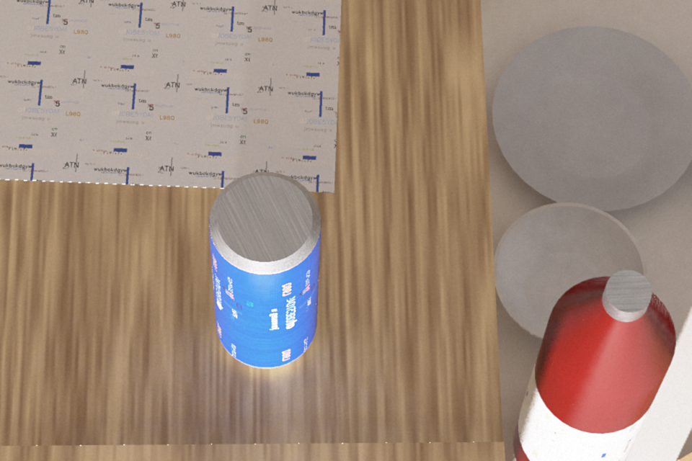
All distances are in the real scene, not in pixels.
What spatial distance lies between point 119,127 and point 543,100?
2.224 feet

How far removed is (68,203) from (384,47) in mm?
198

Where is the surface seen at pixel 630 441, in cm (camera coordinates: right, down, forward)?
(20.7, 15.3, 156.2)

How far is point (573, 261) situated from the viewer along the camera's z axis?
173.2cm

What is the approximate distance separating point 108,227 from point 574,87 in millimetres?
726

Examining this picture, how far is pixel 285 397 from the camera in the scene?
111.9cm

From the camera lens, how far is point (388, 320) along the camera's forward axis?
3.734 feet

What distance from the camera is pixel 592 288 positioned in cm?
143.8

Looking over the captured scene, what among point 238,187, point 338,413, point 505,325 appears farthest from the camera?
point 505,325

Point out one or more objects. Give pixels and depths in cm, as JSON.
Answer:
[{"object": "can", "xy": [265, 268], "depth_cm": 100.5}, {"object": "plate", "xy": [595, 117], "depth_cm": 178.6}]

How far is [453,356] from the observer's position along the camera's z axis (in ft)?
3.711

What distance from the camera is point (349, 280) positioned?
1147 millimetres

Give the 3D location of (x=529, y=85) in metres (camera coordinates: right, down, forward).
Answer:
(0.153, -0.121, 1.789)

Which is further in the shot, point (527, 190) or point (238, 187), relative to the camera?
point (527, 190)

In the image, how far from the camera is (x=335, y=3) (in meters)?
1.217

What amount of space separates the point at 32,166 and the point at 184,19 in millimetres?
122

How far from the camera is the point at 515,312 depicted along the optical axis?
1.695 metres
